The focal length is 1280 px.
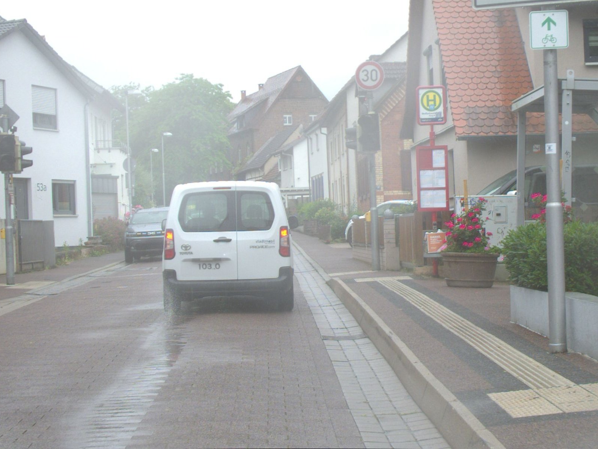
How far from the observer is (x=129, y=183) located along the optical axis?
209 feet

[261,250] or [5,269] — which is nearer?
[261,250]

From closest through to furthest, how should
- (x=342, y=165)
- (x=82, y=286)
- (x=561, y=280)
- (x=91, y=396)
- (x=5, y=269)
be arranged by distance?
(x=91, y=396) < (x=561, y=280) < (x=82, y=286) < (x=5, y=269) < (x=342, y=165)

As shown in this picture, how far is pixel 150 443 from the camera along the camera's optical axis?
784 cm

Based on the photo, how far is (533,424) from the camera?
7.38m

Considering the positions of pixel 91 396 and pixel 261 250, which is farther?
pixel 261 250

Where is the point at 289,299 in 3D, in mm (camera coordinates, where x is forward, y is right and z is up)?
(17170, -133, -1004)

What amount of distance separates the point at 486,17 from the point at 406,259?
1301 cm

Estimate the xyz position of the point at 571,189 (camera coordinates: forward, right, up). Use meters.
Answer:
(13.42, 2.85, 0.36)

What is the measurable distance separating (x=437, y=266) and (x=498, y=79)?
19.8 ft

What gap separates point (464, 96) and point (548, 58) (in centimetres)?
184

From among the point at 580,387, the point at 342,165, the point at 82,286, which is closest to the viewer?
the point at 580,387

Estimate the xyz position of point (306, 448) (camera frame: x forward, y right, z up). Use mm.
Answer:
(7806, 46, -1356)

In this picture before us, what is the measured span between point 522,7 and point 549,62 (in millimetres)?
15852

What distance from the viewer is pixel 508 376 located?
372 inches

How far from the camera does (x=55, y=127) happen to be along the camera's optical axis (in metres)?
42.8

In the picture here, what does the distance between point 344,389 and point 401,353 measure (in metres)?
1.48

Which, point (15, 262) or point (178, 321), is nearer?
point (178, 321)

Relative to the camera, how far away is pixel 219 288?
1657cm

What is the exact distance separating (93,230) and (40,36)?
707 centimetres

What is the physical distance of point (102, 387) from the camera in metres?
10.5

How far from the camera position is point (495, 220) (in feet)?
68.0

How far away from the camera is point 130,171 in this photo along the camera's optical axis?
6382cm
